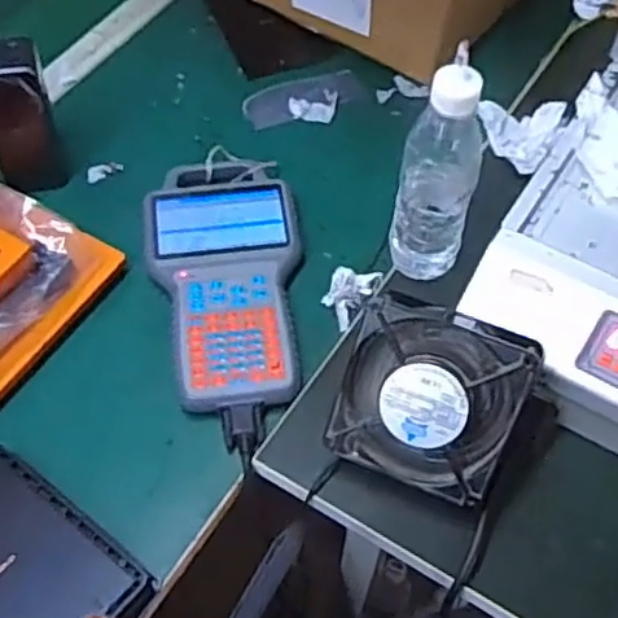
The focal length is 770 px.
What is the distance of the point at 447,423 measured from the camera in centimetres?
52.2

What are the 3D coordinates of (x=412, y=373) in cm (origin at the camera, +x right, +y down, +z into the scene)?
(7.0, 4.5, 52.7)

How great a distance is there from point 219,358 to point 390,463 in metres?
0.165

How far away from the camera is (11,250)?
63.7 cm

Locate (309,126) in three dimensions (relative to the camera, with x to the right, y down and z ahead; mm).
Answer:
(0, -182, 807)

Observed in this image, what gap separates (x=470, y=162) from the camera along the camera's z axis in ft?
1.979

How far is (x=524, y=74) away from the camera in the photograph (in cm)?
84.9

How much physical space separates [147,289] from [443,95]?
0.988 feet

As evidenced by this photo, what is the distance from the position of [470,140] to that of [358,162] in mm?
214

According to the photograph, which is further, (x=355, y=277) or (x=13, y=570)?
(x=355, y=277)

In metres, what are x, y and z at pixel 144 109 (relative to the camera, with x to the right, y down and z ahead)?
(-0.169, -0.202, 0.818)

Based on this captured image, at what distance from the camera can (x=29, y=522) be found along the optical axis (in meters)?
0.531

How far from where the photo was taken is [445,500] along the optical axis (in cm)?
54.0

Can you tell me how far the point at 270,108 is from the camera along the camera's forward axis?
821 mm

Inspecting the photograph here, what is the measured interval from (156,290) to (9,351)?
13.5 cm

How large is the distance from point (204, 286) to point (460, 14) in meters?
0.373

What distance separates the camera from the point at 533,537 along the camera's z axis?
0.544m

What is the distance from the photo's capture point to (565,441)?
22.76 inches

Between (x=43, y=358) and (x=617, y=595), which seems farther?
(x=43, y=358)

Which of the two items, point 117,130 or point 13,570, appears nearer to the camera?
point 13,570

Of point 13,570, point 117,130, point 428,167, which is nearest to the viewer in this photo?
point 13,570

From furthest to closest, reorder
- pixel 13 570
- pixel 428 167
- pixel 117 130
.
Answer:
pixel 117 130 → pixel 428 167 → pixel 13 570

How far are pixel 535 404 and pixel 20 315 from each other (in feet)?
1.336
